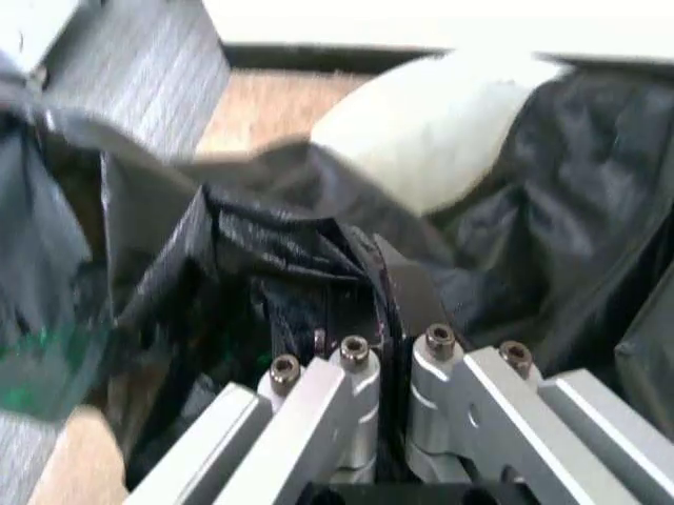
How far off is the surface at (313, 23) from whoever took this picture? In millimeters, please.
approx. 616 millimetres
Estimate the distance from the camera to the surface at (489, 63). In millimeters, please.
approx. 239 millimetres
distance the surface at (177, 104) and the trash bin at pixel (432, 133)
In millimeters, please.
approx. 702 millimetres
